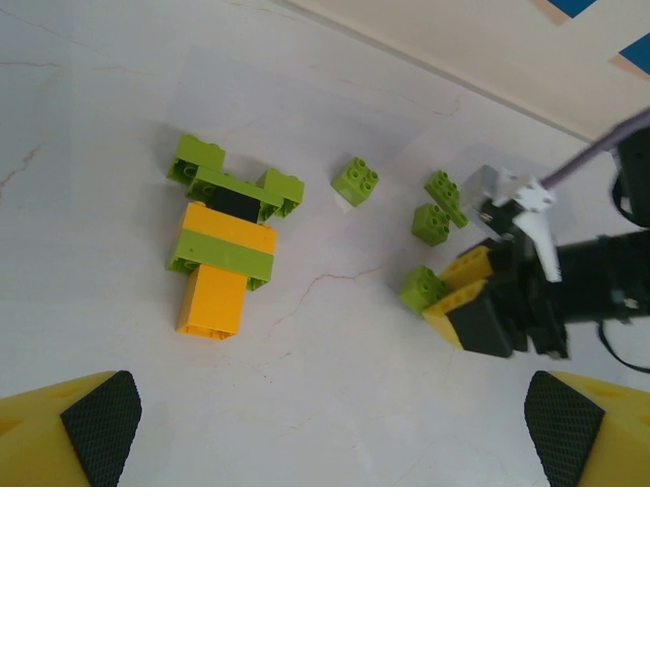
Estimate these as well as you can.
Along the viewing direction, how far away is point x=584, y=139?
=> 771 mm
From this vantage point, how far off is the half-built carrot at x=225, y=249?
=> 254 mm
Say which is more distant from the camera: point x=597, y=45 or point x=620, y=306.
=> point x=597, y=45
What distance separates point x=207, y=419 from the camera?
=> 247 mm
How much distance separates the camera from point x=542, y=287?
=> 255 mm
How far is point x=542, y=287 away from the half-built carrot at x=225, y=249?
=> 205 mm
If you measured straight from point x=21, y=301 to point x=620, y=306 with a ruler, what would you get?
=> 354 mm
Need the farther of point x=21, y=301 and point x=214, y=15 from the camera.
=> point x=214, y=15
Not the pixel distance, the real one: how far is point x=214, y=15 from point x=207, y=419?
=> 334 mm
